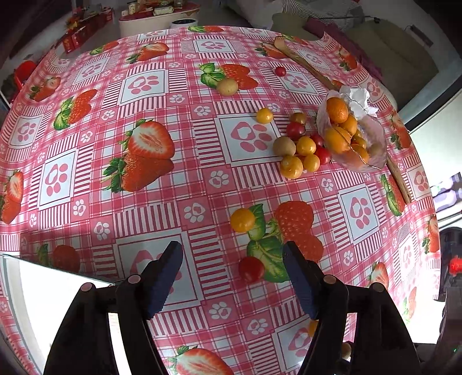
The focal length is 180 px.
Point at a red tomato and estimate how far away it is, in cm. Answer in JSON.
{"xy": [251, 266], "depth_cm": 13.9}
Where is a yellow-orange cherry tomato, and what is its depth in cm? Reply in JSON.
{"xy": [242, 219], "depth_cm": 15.8}
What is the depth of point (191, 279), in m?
0.141
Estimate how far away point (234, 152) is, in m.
0.185
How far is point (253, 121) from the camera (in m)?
0.204
